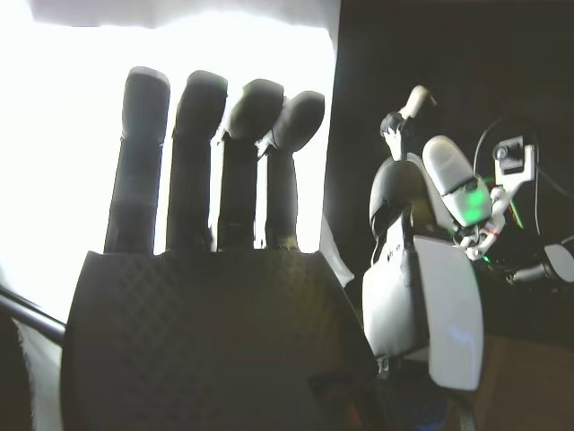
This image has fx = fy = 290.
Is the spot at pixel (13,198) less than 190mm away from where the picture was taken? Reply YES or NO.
NO

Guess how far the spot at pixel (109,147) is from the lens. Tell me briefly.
Estimated at 349mm.

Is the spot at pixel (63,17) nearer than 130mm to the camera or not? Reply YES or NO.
NO

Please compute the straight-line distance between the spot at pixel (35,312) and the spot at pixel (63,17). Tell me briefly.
approx 347mm

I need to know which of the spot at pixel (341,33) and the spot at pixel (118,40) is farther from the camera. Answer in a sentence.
The spot at pixel (341,33) is farther.

